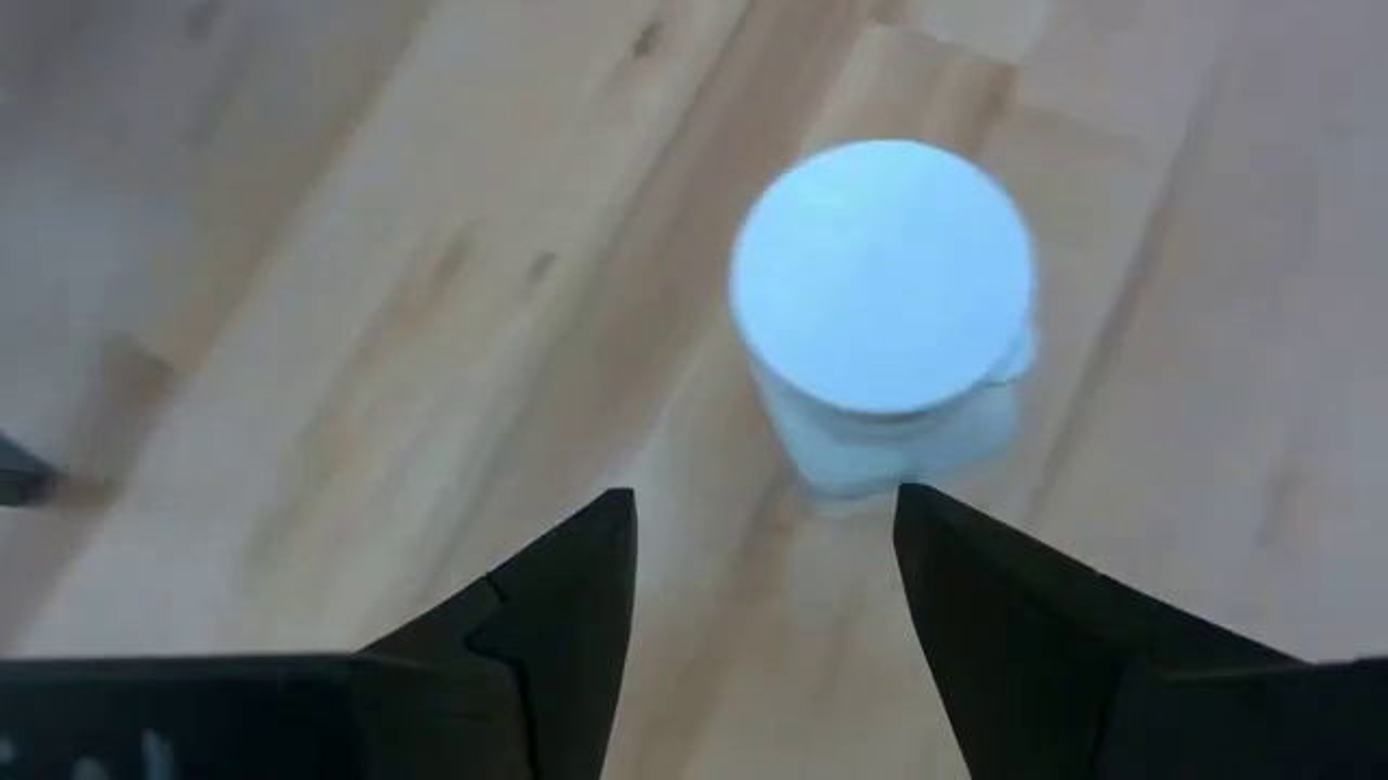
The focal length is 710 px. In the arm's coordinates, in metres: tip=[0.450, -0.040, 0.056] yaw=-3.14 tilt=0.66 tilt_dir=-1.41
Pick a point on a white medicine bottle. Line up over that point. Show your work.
White medicine bottle: at (883, 293)
Where the gripper would land: (776, 552)
Error right in the picture ≈ 0.017 m
Error up in the picture ≈ 0.026 m
Picture right, in the arm's axes = (cos(yaw), sin(yaw)) = (cos(-3.14), sin(-3.14)) = (-1.000, -0.002)
Picture up, in the arm's axes = (-sin(yaw), cos(yaw)) = (0.002, -1.000)
Move = error right × picture right + error up × picture up = 0.017 × (-1.000, -0.002) + 0.026 × (0.002, -1.000) = (-0.017, -0.026) m
Target = tip + move = (0.450, -0.040) + (-0.017, -0.026) = (0.433, -0.066) m
Distance to move = √((-0.017)² + (-0.026)²) = 0.031 m
Lined up already (within 0.02 m)? 0.031 ≥ 0.02, so no
